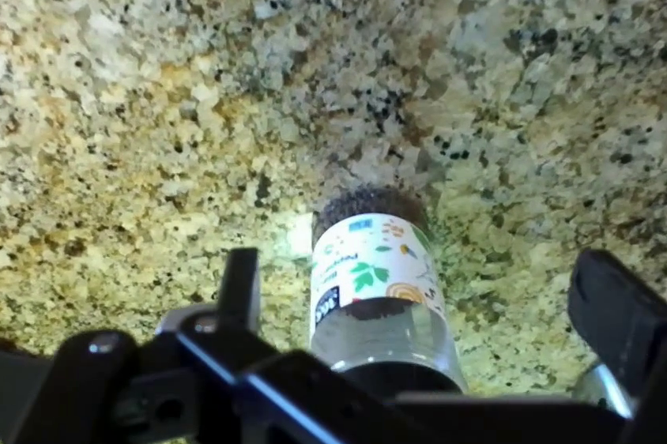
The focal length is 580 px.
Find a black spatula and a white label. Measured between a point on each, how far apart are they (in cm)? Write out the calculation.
Black spatula: at (6, 372), depth ≈ 41.3 cm
White label: at (371, 250), depth ≈ 28.2 cm
Gap across the image ≈ 26.4 cm
Depth gap = 41.3 - 28.2 = 13.1 cm
Distance = √(gap across the image² + depth gap²) = √(26.4² + 13.1²) = 29.5 cm
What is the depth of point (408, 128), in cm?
30.9
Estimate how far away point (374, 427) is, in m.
0.080
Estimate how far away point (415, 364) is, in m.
0.224
